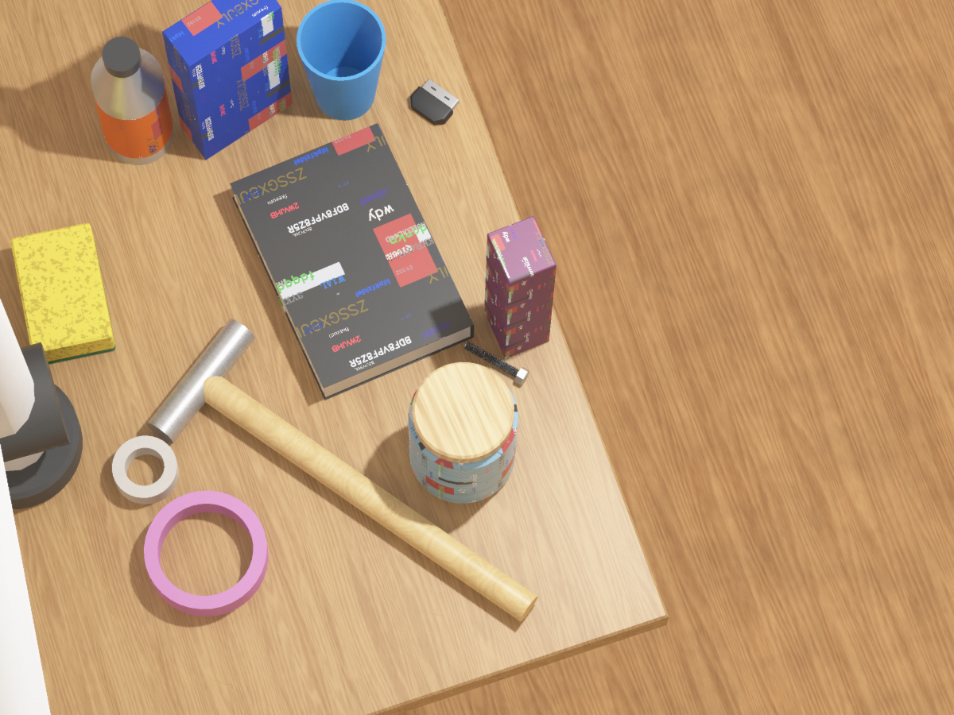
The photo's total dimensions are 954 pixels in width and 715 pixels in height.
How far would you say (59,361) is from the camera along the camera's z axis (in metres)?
2.59

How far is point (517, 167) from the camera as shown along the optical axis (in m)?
3.61

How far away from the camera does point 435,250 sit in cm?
259.4

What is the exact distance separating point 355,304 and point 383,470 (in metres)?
0.14

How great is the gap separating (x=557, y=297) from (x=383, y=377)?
0.98 metres

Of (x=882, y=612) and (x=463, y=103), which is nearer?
(x=463, y=103)

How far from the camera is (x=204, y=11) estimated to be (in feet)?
8.16

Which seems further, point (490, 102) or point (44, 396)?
point (490, 102)

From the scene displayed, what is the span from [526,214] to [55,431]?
122.2 cm

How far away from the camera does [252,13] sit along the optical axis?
8.155 feet

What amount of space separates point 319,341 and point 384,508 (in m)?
0.15

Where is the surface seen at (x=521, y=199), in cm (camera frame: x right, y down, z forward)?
(5.1, -17.9, 359.6)

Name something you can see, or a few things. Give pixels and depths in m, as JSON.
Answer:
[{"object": "sponge", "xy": [63, 292], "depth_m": 2.575}, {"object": "cup", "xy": [342, 56], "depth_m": 2.662}]

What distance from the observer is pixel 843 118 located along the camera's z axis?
363.2cm

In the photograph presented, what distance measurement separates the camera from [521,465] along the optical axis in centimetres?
257.0

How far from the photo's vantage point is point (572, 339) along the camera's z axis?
3543mm

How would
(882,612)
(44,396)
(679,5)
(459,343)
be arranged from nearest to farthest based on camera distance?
(44,396), (459,343), (882,612), (679,5)

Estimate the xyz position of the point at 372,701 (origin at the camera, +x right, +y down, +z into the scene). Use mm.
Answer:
(-83, 272, 2506)
